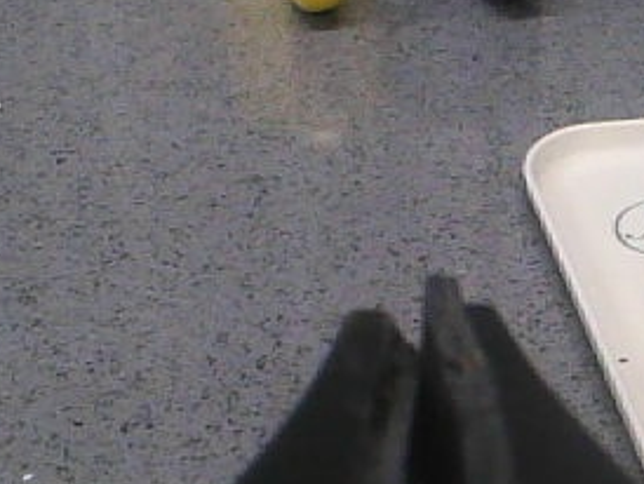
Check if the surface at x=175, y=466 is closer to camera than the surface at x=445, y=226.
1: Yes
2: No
1
